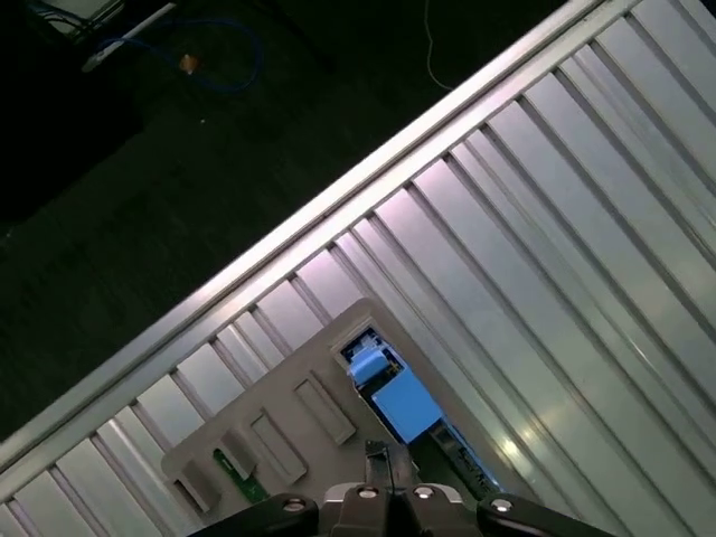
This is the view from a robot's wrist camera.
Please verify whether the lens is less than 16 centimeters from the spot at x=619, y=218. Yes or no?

no

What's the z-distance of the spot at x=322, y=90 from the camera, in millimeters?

Looks like 1161 millimeters.

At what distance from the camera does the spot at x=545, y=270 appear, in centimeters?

About 35.7 centimeters from the camera.

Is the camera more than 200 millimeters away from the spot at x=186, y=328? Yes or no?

yes

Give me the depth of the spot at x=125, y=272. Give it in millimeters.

Somewhere near 1121 millimeters.

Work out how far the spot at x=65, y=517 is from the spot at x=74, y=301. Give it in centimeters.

approx 93.2 centimeters

